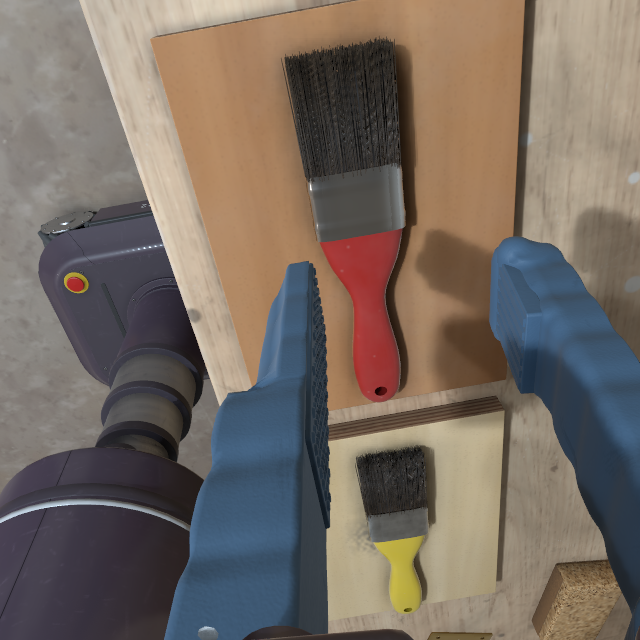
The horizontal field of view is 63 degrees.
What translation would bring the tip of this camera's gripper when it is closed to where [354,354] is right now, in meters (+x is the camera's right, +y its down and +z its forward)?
(0.022, 0.030, 0.137)

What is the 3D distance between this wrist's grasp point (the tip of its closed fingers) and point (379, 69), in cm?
12.3

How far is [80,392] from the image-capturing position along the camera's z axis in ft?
4.793

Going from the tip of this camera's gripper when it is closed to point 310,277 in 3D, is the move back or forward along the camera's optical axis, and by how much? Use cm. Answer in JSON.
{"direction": "back", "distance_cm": 1.9}

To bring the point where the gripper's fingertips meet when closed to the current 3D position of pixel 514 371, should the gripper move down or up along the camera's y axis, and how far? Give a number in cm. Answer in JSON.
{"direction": "down", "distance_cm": 2.4}

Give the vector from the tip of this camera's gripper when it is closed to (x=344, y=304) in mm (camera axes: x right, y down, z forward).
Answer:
(15, -2, 129)

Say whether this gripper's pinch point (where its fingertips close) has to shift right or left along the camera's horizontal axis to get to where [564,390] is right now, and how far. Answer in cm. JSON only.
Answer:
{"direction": "right", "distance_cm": 6.3}

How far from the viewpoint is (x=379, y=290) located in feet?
1.029

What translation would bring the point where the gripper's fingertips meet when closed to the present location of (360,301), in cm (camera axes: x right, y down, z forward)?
(2.4, -0.4, 11.3)

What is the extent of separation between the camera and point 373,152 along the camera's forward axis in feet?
0.880

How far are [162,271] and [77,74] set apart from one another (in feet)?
1.391

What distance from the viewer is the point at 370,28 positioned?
0.252m

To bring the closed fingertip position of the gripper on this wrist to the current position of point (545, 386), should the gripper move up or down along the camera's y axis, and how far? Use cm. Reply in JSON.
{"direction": "down", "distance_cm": 2.7}

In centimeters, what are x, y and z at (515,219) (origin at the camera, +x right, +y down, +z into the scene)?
(12.4, -6.4, 33.1)

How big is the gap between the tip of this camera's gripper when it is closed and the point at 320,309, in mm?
12

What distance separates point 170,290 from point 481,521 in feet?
2.589

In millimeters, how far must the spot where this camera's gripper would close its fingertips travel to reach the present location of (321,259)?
114

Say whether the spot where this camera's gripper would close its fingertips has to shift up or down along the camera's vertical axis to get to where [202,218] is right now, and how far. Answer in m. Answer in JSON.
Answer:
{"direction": "up", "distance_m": 0.050}

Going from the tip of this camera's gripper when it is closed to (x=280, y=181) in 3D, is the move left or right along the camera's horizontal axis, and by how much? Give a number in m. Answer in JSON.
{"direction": "left", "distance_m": 0.022}
